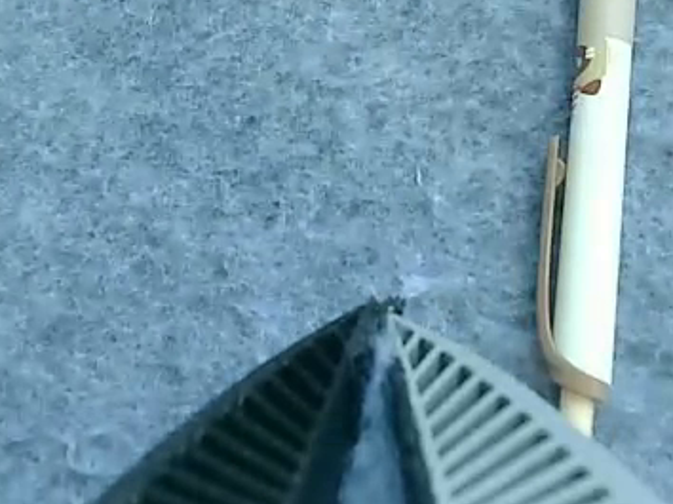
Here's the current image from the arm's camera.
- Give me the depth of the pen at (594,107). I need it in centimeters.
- 15.9 centimeters
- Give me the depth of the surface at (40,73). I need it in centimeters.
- 19.9 centimeters
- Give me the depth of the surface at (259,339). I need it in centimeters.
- 17.1 centimeters
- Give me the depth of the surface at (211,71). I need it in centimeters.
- 19.0 centimeters
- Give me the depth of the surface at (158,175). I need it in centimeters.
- 18.5 centimeters
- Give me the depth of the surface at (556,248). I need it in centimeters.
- 16.0 centimeters
